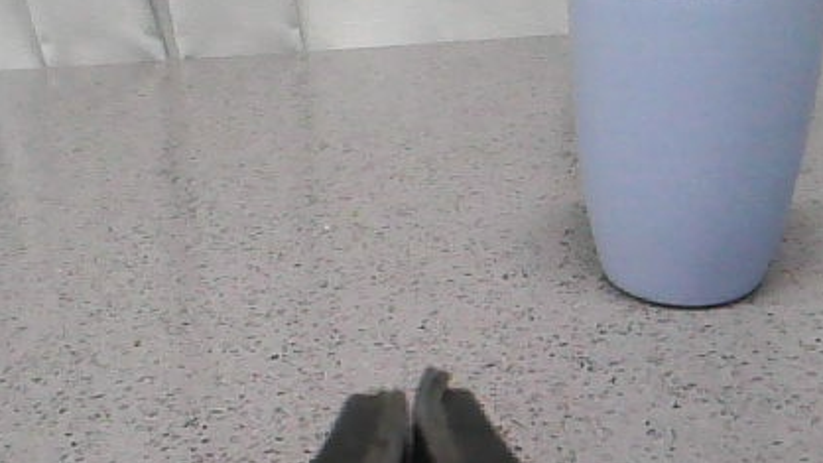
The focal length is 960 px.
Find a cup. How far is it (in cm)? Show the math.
Pixel: (696, 36)
Edges: (577, 124), (808, 124)
Apparent size = 808 - 577 = 231 px
Actual size ≈ 6.7 cm
Distance from the camera = focal length × actual size / apparent size = 960 × 6.7 / 231 = 27.8 cm
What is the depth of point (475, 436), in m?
0.105
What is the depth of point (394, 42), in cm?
67.6
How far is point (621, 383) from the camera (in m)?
0.275
